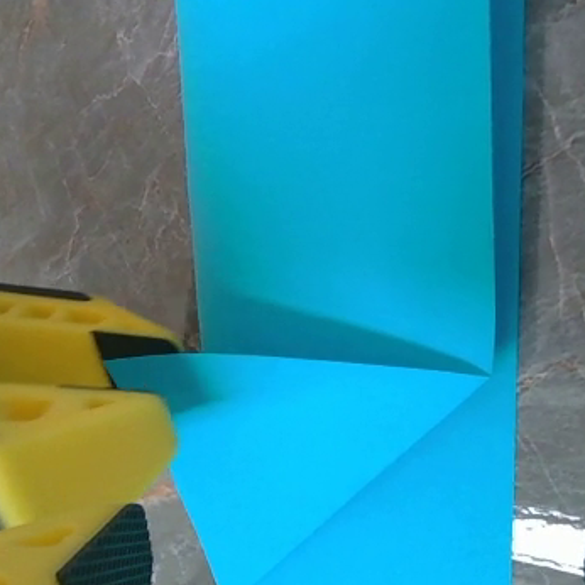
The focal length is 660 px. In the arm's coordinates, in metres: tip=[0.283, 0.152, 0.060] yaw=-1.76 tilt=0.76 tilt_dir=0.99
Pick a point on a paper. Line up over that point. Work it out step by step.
Paper: at (344, 107)
Spot straight below the gripper: (524, 439)
Error right in the image ≈ -0.042 m
Error up in the image ≈ 0.063 m
Image right, in the arm's axes = (cos(yaw), sin(yaw)) = (cos(-1.76), sin(-1.76)) = (-0.188, -0.982)
Image up, in the arm's axes = (-sin(yaw), cos(yaw)) = (0.982, -0.188)
Move = error right × image right + error up × image up = -0.042 × (-0.188, -0.982) + 0.063 × (0.982, -0.188) = (0.070, 0.029) m
Goal = tip + move = (0.283, 0.152) + (0.070, 0.029) = (0.353, 0.181) m
Length of the move = √(0.070² + 0.029²) = 0.076 m
Lined up before moving (within 0.02 m)? 0.076 ≥ 0.02, so no
